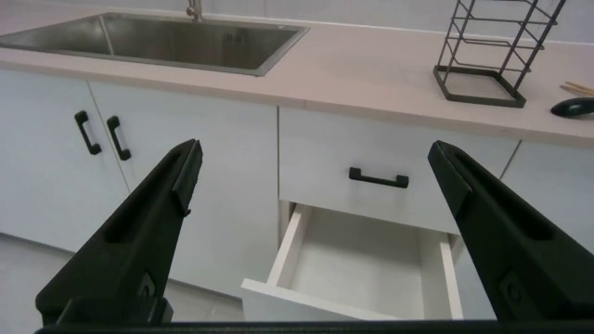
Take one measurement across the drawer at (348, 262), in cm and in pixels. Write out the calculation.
Actual size ≈ 33.6 cm
Edges: (275, 262), (452, 262)
Apparent size = 452 - 275 = 177 px
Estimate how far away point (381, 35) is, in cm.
84.7
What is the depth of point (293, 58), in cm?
64.2
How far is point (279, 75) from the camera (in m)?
0.56
